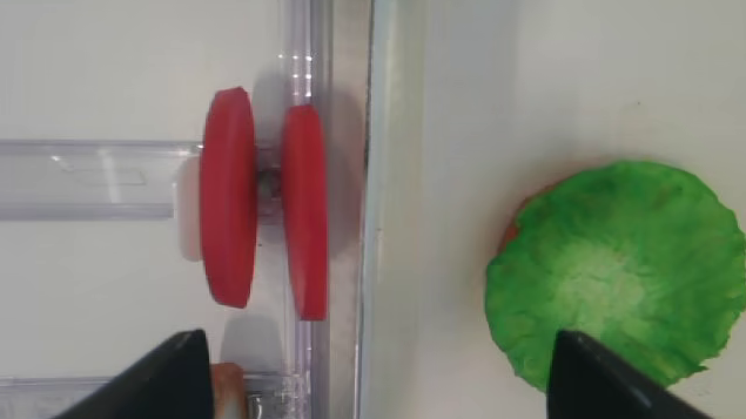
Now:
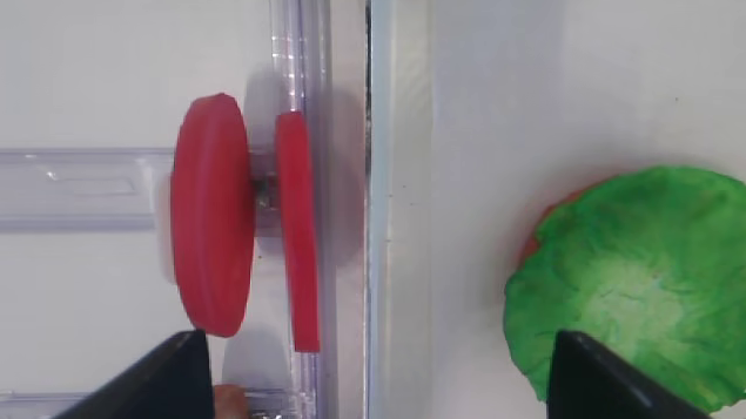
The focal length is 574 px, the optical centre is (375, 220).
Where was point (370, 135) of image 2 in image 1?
[369, 131]
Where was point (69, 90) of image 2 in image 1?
[83, 85]
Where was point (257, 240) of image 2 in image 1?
[259, 228]
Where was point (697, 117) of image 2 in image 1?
[655, 119]
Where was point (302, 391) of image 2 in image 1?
[296, 372]
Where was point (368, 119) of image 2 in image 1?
[367, 115]
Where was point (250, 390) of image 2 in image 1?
[247, 372]
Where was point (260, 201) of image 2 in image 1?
[262, 192]
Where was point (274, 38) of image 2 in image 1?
[282, 38]
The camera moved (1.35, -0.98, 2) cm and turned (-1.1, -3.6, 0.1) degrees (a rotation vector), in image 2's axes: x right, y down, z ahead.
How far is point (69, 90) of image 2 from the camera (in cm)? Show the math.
Match in image 1: (83, 85)
Lens distortion: small
Corrected for the turn = (83, 85) rotated by (1.1, 3.6, -0.1) degrees = (126, 78)
Disparity in x = 126 - 69 = 57 px
Pixels from centre = 126 - 375 = -249 px
Depth = (focal length · move right - pixels from centre · move ahead) / disparity = (574 · 1.35 - (-249) · 2) / 57 = (774.9 - (-498)) / 57 = 1272.9 / 57 = 22.3 cm
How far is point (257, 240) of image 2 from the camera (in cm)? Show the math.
Match in image 1: (259, 228)
Lens distortion: small
Corrected for the turn = (259, 228) rotated by (1.1, 3.6, -0.1) degrees = (296, 217)
Disparity in x = 296 - 257 = 39 px
Pixels from centre = 296 - 375 = -79 px
Depth = (focal length · move right - pixels from centre · move ahead) / disparity = (574 · 1.35 - (-79) · 2) / 39 = (774.9 - (-158)) / 39 = 932.9 / 39 = 23.9 cm
